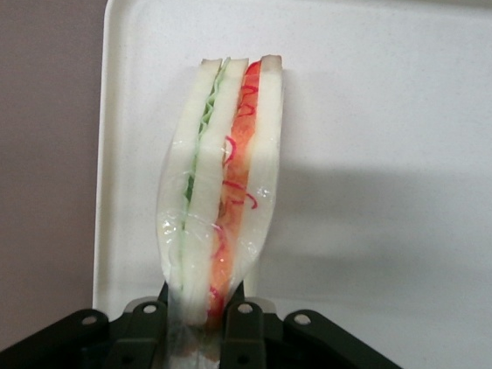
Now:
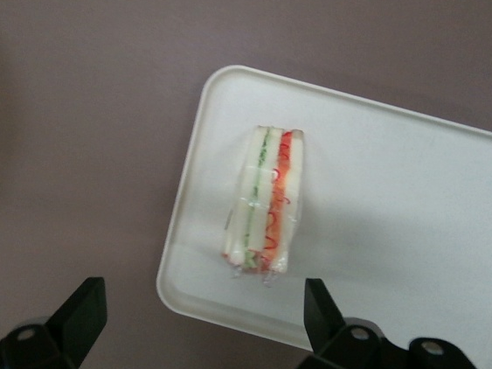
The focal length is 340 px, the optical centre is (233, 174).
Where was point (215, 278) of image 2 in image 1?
hidden
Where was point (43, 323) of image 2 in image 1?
on the gripper
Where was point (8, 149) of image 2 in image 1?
out of view
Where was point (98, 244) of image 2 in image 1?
[2, 283]
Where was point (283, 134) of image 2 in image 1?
[247, 68]
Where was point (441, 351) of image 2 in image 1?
on the gripper
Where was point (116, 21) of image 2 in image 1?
out of view
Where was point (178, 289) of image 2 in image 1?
hidden
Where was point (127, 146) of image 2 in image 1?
[11, 129]
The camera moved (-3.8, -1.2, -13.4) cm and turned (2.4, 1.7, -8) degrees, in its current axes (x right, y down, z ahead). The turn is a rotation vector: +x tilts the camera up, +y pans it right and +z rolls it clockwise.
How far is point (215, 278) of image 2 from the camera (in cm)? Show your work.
Match in image 1: hidden, so can't triangulate
Estimated depth ≈ 36.5 cm
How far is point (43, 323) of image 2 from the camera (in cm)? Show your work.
Match in image 1: it moves with the camera, so can't triangulate
Estimated depth ≈ 10.9 cm
